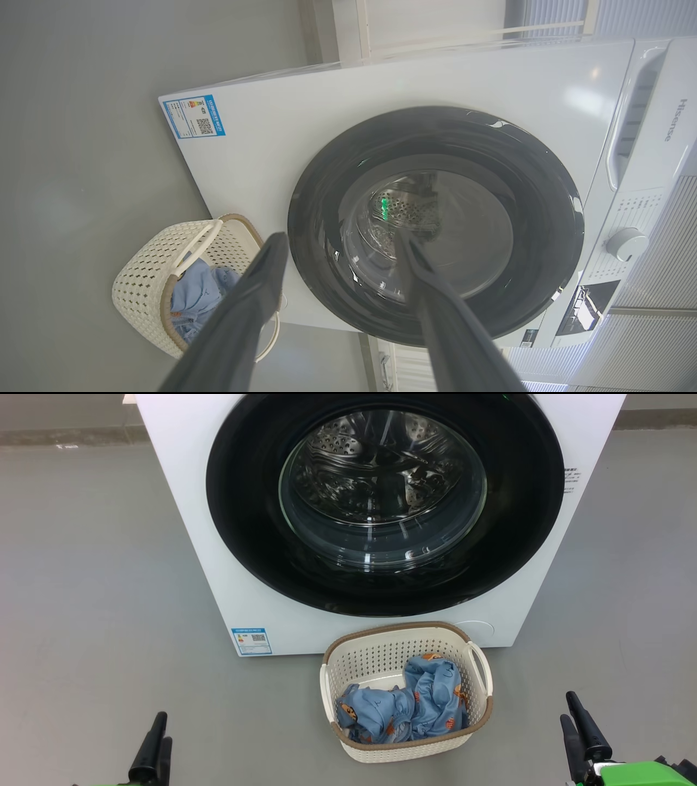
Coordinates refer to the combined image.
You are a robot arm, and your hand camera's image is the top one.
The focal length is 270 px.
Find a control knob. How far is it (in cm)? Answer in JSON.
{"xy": [626, 243], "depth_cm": 38.1}
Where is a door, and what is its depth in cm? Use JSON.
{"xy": [463, 245], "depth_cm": 48.3}
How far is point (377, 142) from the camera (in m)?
0.365
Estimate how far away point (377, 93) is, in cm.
36.1
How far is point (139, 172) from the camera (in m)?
0.429
